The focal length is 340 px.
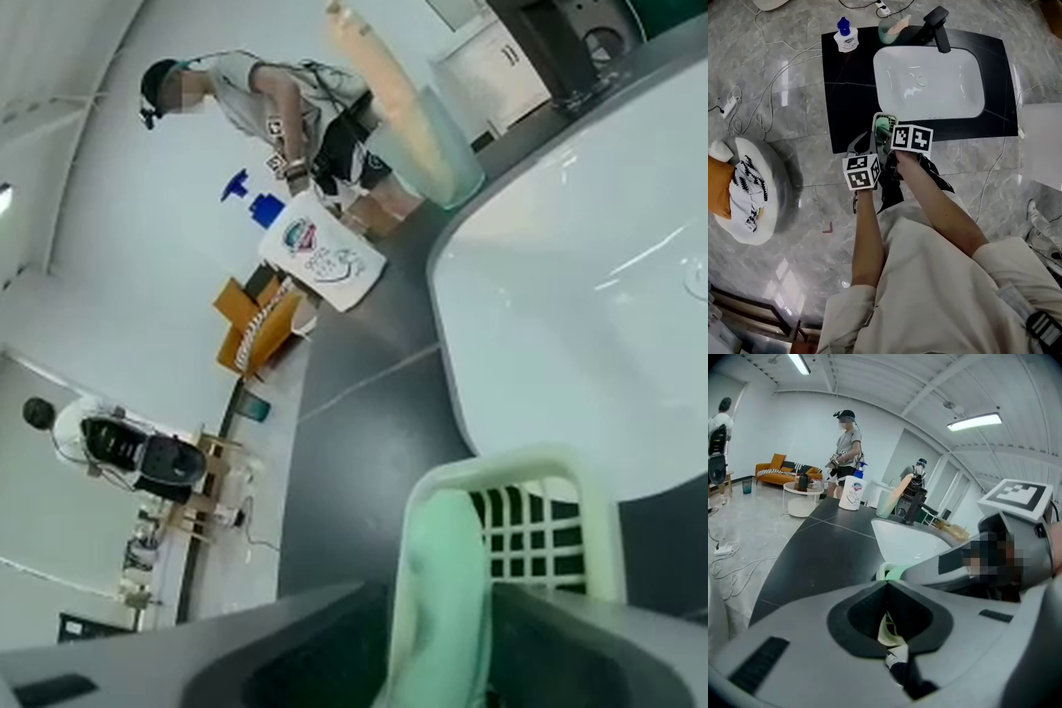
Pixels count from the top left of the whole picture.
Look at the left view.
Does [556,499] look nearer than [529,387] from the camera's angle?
Yes

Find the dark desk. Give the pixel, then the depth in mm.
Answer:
[358,420], 249 mm

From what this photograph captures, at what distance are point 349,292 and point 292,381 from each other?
2521 mm

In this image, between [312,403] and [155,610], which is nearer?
[312,403]

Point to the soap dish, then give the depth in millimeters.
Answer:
(556, 522), 86 millimeters

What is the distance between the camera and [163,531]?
265.0cm

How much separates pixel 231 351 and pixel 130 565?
6.987ft

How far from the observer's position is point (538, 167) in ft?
0.851

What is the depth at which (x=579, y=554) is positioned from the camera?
7.4 centimetres

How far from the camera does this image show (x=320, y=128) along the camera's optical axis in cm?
129.9

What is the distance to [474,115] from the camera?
228.9 centimetres

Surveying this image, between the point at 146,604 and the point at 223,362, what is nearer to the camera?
the point at 146,604

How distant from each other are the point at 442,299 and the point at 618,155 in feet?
0.655

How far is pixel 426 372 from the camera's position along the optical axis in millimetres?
214

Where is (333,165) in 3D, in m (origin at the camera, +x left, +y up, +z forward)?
(0.108, 0.788, 1.420)

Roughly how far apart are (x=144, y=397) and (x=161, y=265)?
127.7 cm

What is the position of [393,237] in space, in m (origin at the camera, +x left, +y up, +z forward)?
(-0.041, 0.133, 0.394)

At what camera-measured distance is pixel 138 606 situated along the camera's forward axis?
2.300 metres

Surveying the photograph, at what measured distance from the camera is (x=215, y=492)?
2.672m
